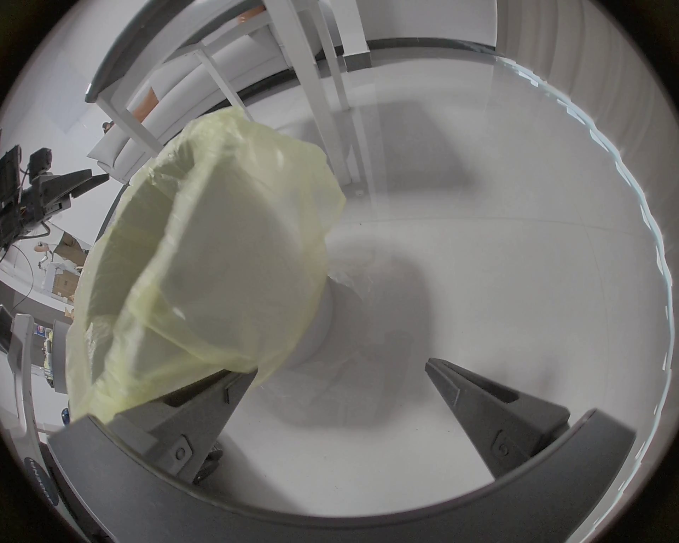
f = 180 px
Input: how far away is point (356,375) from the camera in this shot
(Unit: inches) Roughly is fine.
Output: roughly 9 in
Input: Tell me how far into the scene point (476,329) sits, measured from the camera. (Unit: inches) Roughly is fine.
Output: roughly 8 in
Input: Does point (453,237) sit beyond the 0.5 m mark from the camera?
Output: no
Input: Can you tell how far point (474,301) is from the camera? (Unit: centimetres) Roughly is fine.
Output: roughly 22 cm
